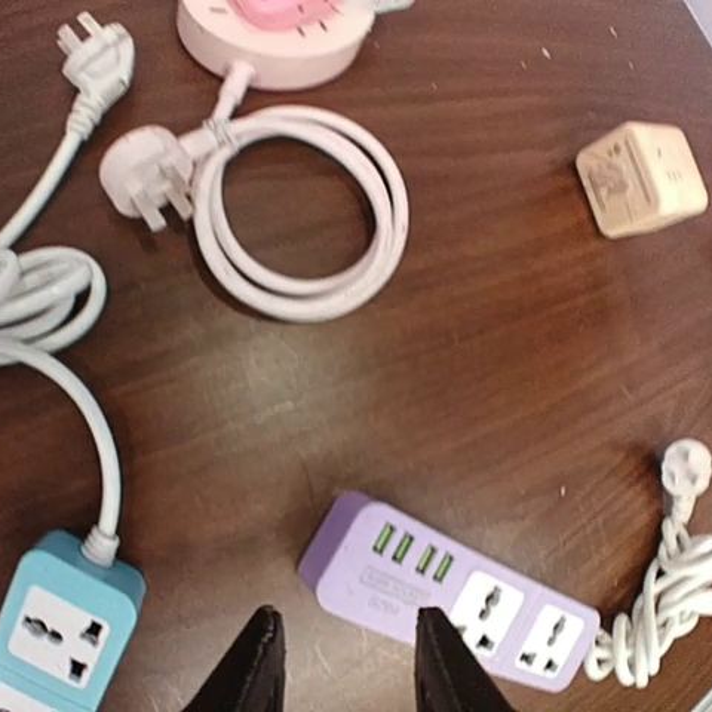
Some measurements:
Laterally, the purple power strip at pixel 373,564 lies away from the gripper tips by 0.01 m right.
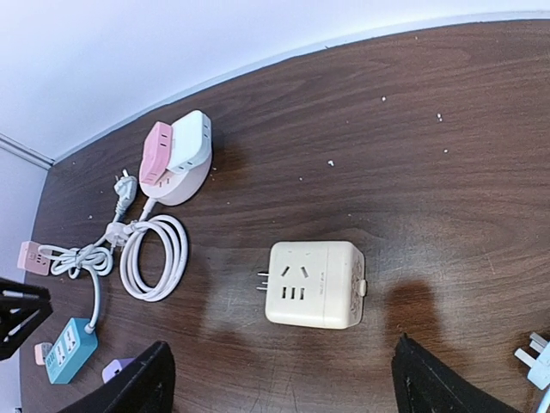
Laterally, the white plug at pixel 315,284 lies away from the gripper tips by 0.02 m right.
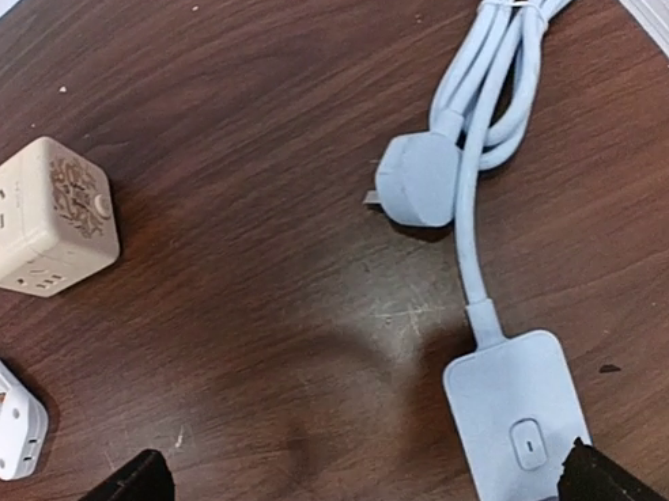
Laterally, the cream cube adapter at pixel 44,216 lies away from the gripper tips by 0.14 m left.
